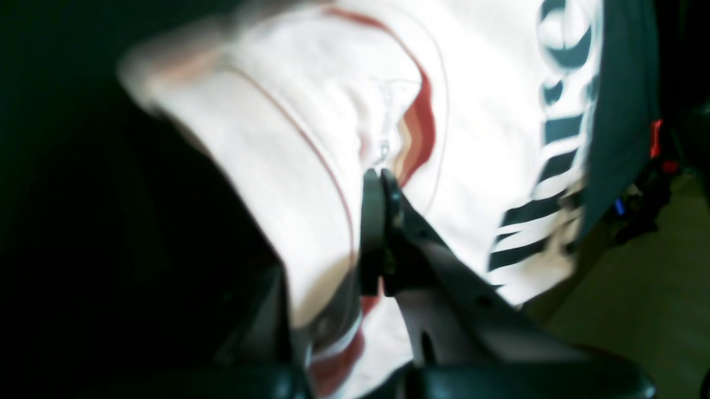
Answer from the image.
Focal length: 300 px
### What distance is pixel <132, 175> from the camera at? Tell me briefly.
About 100 mm.

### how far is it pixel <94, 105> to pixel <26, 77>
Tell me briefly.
Somewhere around 16 mm.

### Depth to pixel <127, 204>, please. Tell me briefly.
Somewhere near 103 mm.

